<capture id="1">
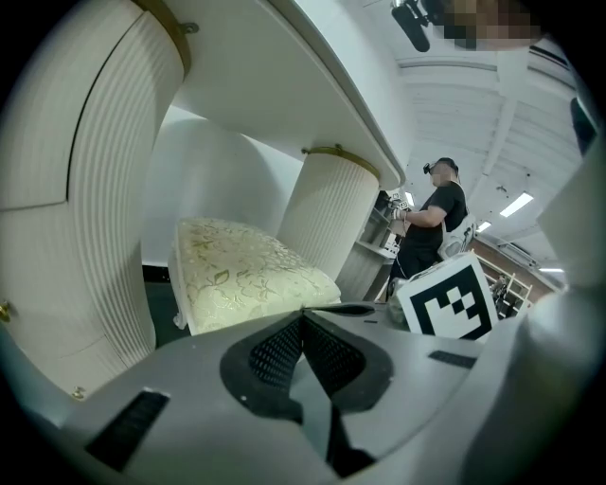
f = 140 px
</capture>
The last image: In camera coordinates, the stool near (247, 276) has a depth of 180 mm.
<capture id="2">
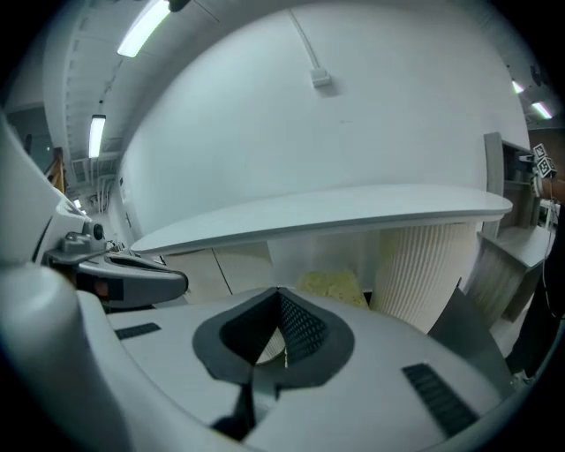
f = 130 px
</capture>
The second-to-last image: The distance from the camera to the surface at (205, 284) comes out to 142 mm.
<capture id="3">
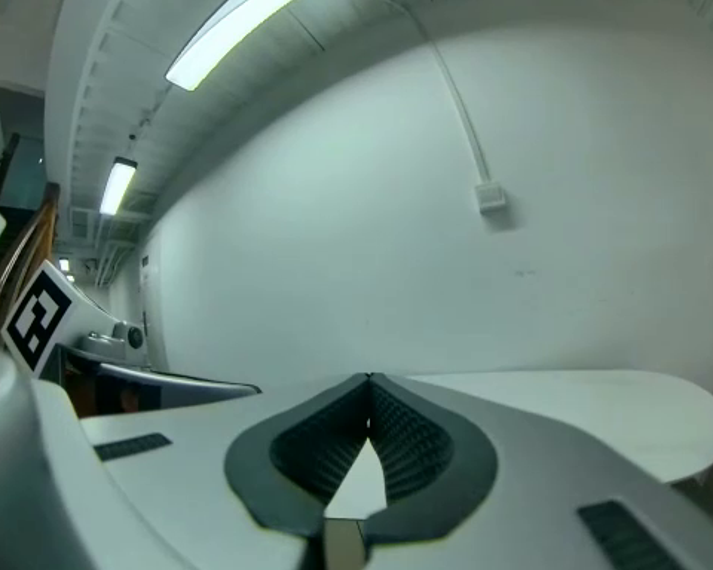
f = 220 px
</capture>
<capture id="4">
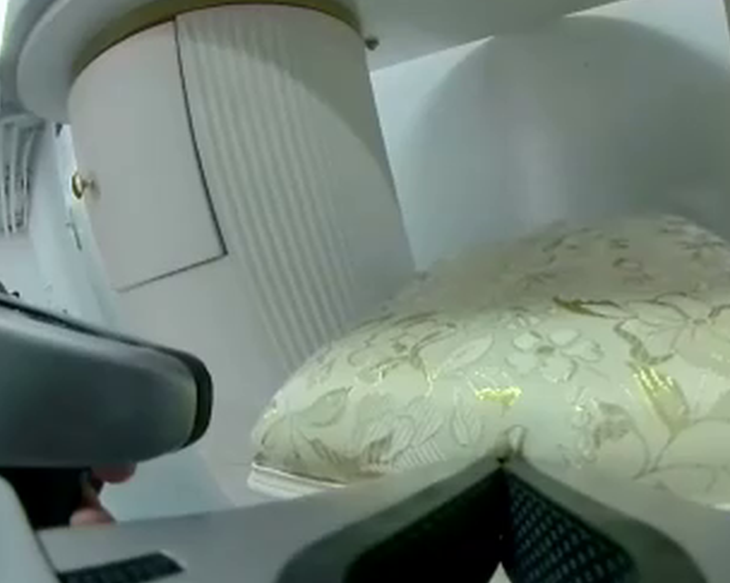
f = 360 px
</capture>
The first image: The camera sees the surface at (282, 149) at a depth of 533 mm.
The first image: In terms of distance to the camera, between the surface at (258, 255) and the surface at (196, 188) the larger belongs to the surface at (196, 188).
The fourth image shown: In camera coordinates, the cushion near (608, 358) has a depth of 97 mm.
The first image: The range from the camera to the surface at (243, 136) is 472 mm.
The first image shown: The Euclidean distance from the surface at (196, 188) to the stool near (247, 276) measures 516 mm.
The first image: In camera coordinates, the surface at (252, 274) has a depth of 188 mm.
